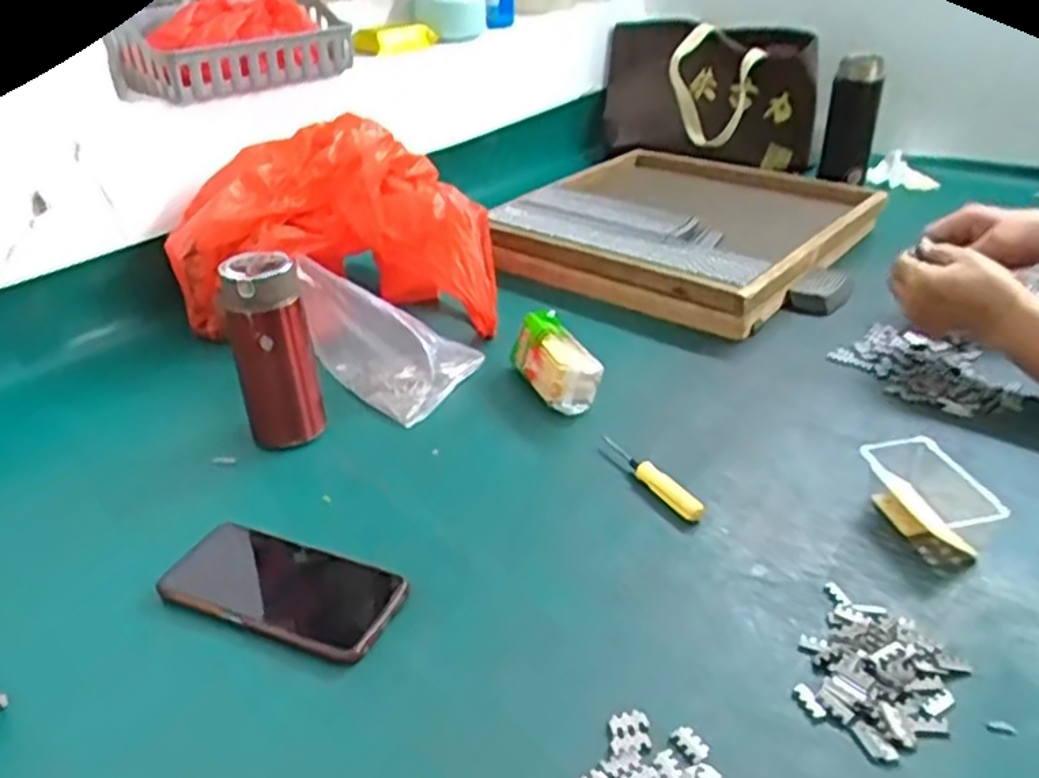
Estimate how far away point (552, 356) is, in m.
0.766
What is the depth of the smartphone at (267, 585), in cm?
56.6
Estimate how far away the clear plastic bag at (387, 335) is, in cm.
81.2
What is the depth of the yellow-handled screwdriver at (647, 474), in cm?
66.4
